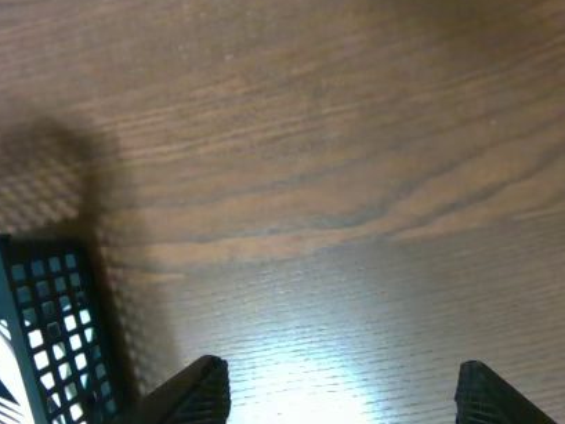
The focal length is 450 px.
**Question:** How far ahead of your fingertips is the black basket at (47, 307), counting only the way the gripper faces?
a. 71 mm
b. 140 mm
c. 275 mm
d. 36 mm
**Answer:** b

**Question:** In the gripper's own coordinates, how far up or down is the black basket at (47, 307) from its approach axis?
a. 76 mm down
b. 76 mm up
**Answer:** a

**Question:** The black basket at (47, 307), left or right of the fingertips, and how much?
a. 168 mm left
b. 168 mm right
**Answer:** a

